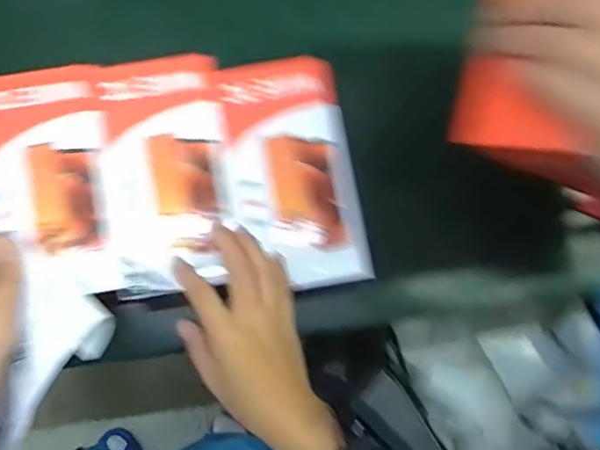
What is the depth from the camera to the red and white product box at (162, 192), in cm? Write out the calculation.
Edge pixels: (157, 58), (169, 294)
Actual size across the line of sight ≈ 18.1 cm
Apparent size = √((169 - 157)² + (294 - 58)²) = 236 px
Focal length ≈ 560 px
Depth = focal length × actual size / apparent size = 560 × 18.1 / 236 = 42.9 cm
